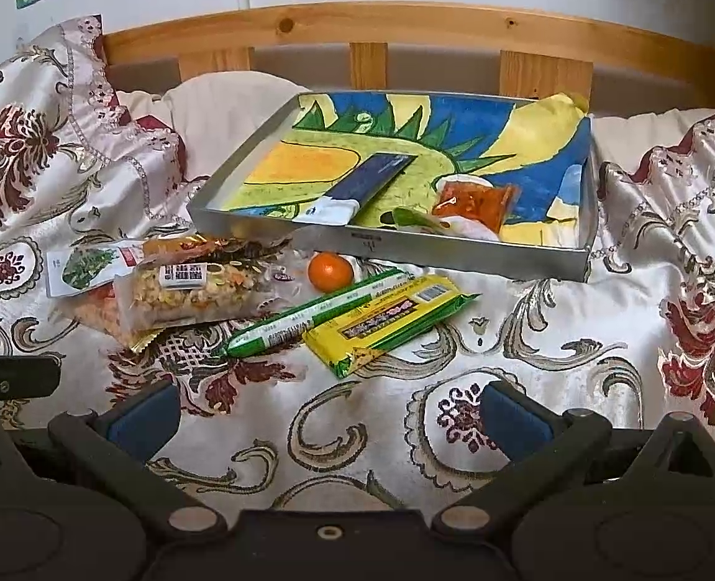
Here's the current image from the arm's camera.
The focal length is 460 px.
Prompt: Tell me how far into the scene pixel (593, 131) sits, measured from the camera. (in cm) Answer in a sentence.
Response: From the viewpoint of this photo, pixel (593, 131) is 41.7 cm away.

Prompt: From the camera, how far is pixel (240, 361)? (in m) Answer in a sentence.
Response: Along the camera's viewing axis, pixel (240, 361) is 0.299 m out.

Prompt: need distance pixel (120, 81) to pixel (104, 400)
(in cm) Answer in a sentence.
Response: Measured in 3D, the distance from pixel (120, 81) to pixel (104, 400) is 59.8 cm.

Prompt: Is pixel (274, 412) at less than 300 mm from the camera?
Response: yes

